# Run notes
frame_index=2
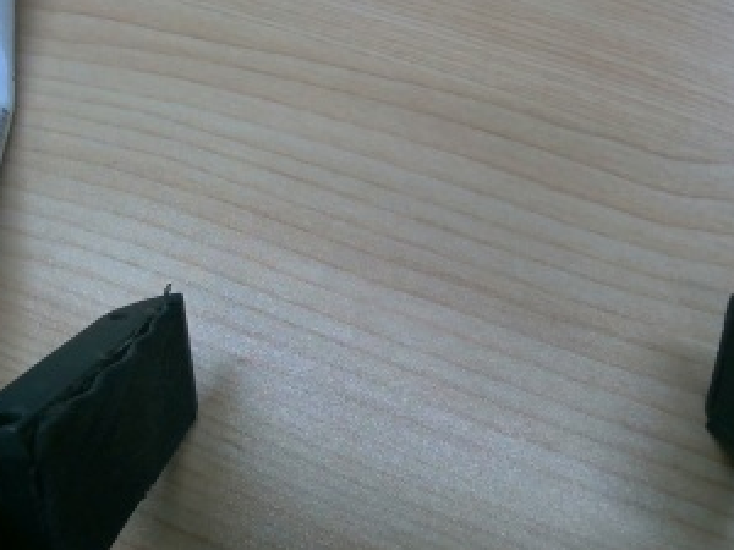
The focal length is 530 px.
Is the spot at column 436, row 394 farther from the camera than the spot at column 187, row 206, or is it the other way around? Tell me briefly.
The spot at column 187, row 206 is farther.

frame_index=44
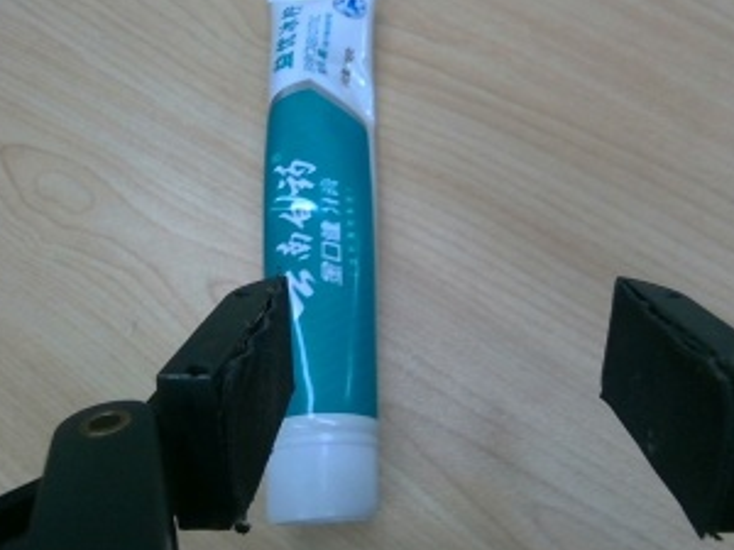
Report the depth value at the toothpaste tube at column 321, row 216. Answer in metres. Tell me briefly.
Around 0.158 m.

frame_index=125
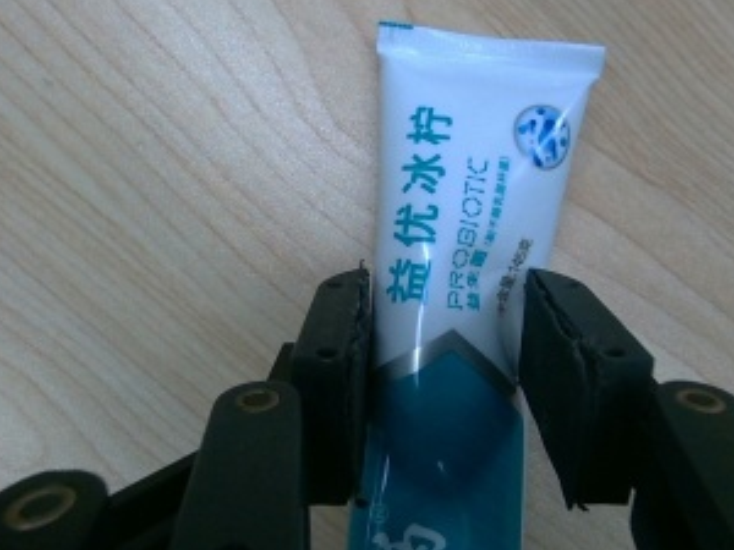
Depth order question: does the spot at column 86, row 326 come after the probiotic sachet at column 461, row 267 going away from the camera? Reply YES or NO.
YES

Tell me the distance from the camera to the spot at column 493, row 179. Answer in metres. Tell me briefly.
0.087 m.

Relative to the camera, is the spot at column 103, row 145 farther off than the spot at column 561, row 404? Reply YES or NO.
YES

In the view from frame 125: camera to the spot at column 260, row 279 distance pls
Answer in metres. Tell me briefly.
Close to 0.114 m.

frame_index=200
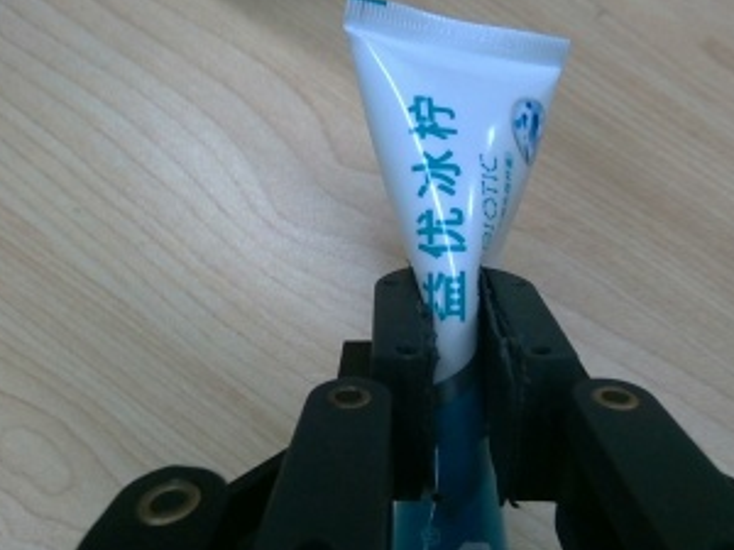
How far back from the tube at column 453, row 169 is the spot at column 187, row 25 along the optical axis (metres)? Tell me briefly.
0.102 m, approximately.

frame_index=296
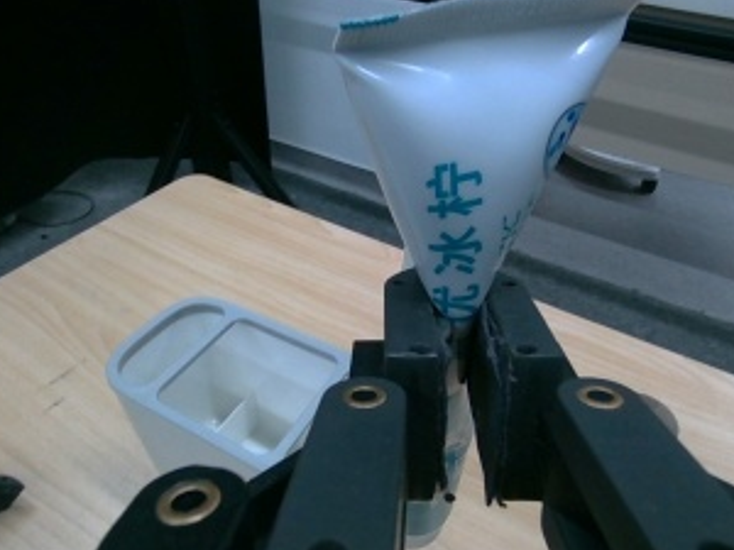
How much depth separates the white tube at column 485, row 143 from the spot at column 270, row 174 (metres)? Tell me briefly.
1.477 m more distance.

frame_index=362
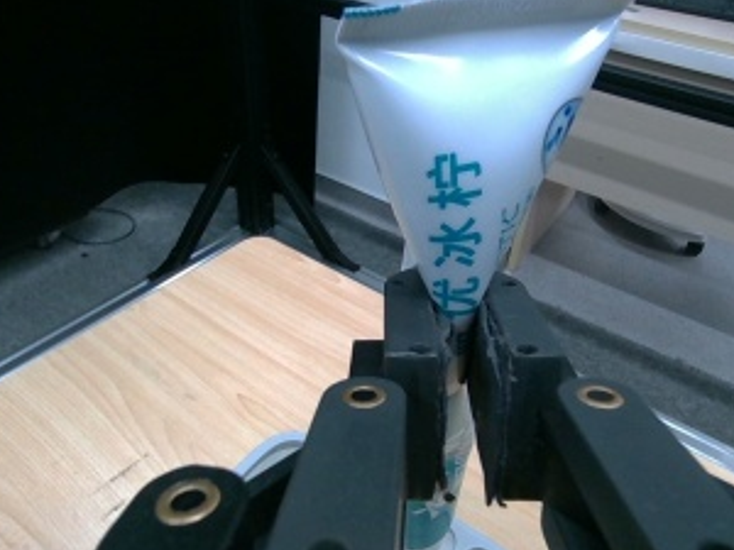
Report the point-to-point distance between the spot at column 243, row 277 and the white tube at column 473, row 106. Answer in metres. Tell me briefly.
It comes to 0.517 m.

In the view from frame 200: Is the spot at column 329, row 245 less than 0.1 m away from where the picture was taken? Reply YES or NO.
NO

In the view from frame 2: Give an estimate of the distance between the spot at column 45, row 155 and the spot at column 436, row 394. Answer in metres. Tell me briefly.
Around 0.105 m, point to point.

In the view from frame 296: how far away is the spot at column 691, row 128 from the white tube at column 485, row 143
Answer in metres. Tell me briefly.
Roughly 1.355 m.

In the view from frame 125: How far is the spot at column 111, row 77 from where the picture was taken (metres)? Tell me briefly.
I'd say 0.117 m.

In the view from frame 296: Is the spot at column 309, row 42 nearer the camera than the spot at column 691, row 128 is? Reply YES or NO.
NO

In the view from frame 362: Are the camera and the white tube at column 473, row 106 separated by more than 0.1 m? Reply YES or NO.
NO

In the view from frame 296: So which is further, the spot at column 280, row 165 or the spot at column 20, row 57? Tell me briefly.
I'd go with the spot at column 280, row 165.

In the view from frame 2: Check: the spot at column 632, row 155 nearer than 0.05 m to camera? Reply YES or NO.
NO

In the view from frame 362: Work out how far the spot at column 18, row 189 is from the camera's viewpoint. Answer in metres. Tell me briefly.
It's about 1.390 m away.

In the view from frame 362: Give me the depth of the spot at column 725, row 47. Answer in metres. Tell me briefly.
Depth: 0.967 m.

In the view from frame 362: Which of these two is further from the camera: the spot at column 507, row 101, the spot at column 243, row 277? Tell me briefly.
Farther: the spot at column 243, row 277

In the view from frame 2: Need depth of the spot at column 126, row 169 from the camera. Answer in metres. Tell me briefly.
0.124 m from the camera.

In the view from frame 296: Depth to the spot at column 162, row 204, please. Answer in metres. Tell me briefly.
I'd estimate 0.604 m.

